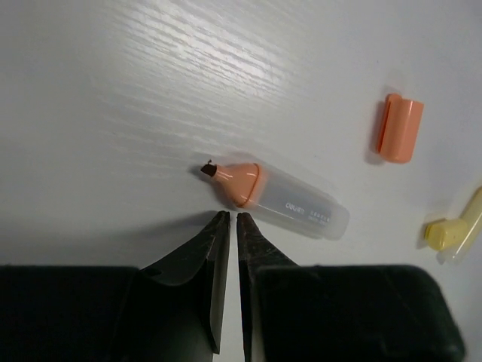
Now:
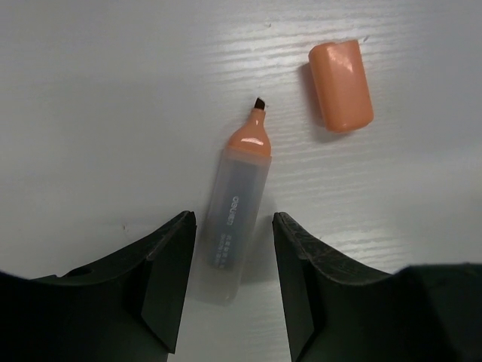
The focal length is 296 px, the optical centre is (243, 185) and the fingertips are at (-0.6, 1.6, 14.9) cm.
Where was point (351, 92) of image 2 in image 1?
[408, 137]
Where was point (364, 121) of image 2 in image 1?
[404, 160]
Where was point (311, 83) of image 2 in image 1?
[380, 117]
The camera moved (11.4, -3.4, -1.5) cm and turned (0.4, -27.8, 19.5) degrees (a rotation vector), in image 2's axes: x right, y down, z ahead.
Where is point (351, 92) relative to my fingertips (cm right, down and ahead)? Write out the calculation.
Match in image 1: (408, 137)
Lens distortion: small
Corrected for the turn = (408, 137) rotated by (-0.4, 27.8, -19.5) degrees = (642, -1)
Disparity in x = 642 - 351 = 291 px
Pixels from centre = 642 - 243 = 399 px
Depth = (focal length * move right - pixels from centre * move ahead) / disparity = (296 * 11.4 - 399 * (-1.5)) / 291 = (3374.4 - (-598.5)) / 291 = 3972.9 / 291 = 13.7 cm
Right of the camera = (x - centre x) * depth / focal length = (351 - 243) * 13.7 / 296 = 5.0 cm
Down from the camera = (y - centre y) * depth / focal length = (92 - 185) * 13.7 / 296 = -4.3 cm
Offset = (right, down, depth) - fingertips = (5.0, -4.3, 13.7) - (-0.6, 1.6, 14.9) = (5.6, -5.9, -1.2) cm
Would closing now pinch that exact spot? no
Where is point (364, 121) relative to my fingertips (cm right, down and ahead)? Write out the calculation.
Match in image 1: (404, 160)
Lens distortion: small
Corrected for the turn = (404, 160) rotated by (-0.4, 27.8, -19.5) degrees = (648, 34)
Disparity in x = 648 - 364 = 284 px
Pixels from centre = 648 - 243 = 405 px
Depth = (focal length * move right - pixels from centre * move ahead) / disparity = (296 * 11.4 - 405 * (-1.5)) / 284 = (3374.4 - (-607.5)) / 284 = 3981.9 / 284 = 14.0 cm
Right of the camera = (x - centre x) * depth / focal length = (364 - 243) * 14.0 / 296 = 5.7 cm
Down from the camera = (y - centre y) * depth / focal length = (121 - 185) * 14.0 / 296 = -3.0 cm
Offset = (right, down, depth) - fingertips = (5.7, -3.0, 14.0) - (-0.6, 1.6, 14.9) = (6.3, -4.6, -0.9) cm
Would closing now pinch that exact spot? no
